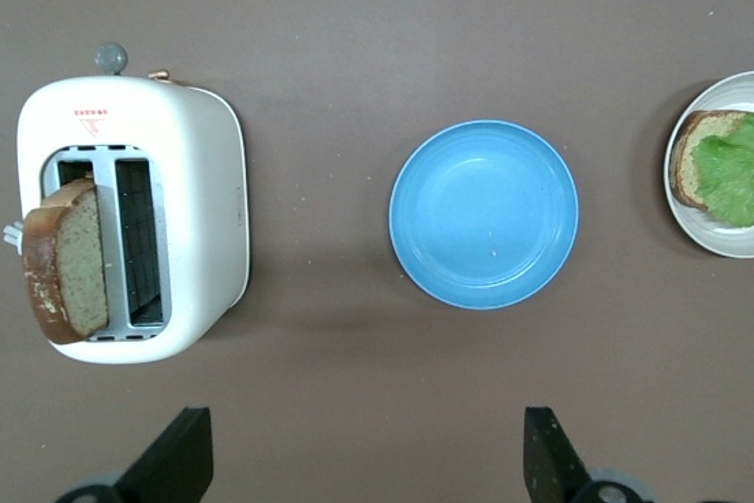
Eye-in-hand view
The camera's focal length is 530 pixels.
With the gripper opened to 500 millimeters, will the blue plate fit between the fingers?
Yes.
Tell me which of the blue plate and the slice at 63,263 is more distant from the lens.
The blue plate.
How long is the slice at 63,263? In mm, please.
105 millimeters.
